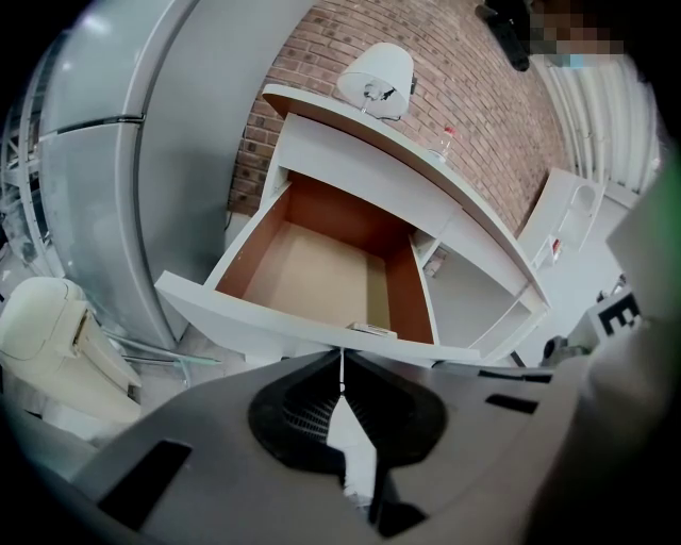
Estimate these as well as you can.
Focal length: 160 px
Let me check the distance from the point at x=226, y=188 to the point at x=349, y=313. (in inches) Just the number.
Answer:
27.4
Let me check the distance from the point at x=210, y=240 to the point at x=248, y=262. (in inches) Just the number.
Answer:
21.7
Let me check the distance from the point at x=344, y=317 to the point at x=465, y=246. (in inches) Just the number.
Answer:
11.7
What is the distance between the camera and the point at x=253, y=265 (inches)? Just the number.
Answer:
9.3
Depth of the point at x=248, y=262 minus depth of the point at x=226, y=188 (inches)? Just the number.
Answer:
-13.6
